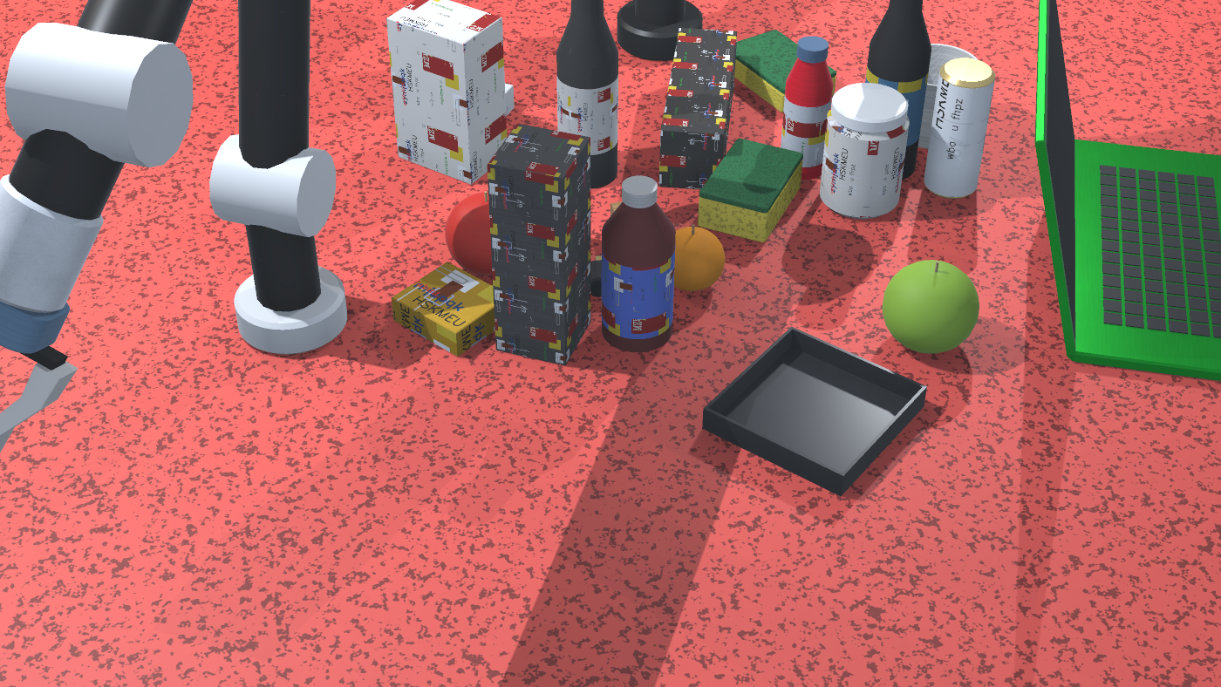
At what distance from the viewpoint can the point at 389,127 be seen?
5.913 ft

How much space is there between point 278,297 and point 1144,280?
31.07 inches

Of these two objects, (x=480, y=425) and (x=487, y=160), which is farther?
(x=487, y=160)

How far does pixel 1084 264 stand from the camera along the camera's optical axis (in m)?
1.599

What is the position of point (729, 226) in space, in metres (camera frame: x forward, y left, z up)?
(1.646, -0.115, 0.113)

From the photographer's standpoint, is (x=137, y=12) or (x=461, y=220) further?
(x=461, y=220)

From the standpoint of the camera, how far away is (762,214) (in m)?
1.622

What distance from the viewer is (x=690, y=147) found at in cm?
168.4

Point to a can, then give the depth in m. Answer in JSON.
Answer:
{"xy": [958, 127], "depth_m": 1.648}

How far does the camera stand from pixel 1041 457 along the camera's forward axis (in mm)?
1411

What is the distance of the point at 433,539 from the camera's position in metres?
1.334

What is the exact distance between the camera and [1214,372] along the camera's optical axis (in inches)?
58.29

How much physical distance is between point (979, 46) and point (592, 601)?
37.45 inches

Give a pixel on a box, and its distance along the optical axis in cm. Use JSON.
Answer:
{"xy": [697, 107], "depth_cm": 170.8}

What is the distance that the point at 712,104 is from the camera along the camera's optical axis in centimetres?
171.4

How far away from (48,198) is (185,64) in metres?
0.113

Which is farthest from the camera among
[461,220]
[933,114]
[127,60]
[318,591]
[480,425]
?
[933,114]

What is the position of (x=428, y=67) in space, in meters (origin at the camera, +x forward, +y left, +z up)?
(1.661, 0.177, 0.268)

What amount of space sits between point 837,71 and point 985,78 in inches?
11.70
